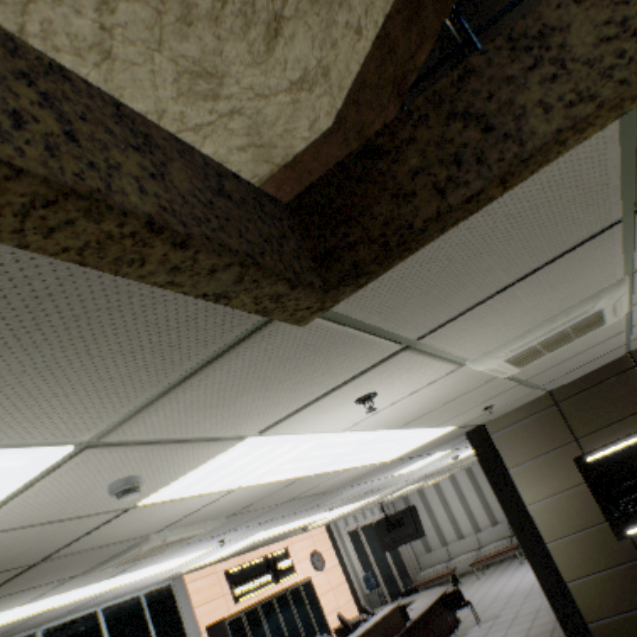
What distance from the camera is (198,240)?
3.40ft

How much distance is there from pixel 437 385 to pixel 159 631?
8.76 metres

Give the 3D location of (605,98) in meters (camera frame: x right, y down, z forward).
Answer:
(0.61, -0.46, 1.18)

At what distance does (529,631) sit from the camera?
8708 millimetres

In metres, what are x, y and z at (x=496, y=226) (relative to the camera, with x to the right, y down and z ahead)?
(0.56, -0.28, 1.71)

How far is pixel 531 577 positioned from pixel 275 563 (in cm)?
649

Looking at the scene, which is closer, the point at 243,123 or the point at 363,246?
the point at 243,123

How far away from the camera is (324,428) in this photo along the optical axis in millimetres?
3366

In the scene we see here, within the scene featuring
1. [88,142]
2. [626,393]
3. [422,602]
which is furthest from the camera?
[422,602]

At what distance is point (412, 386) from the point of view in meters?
3.28

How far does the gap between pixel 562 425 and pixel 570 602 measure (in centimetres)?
215

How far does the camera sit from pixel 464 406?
495 centimetres

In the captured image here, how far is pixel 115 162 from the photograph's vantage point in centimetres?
95

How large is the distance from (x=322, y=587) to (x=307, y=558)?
0.86 metres

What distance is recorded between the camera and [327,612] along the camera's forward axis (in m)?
13.4

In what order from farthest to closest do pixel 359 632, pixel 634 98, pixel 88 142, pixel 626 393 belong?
pixel 359 632
pixel 626 393
pixel 634 98
pixel 88 142

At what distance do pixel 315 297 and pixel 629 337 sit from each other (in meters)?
4.97

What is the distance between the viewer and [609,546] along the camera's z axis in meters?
6.04

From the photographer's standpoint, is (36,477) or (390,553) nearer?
(36,477)

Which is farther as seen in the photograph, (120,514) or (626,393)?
(626,393)

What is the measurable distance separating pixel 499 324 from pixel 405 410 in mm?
1327

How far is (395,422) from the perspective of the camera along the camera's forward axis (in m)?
4.19

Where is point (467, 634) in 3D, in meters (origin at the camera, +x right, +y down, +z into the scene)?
(3.05, 6.44, 10.19)
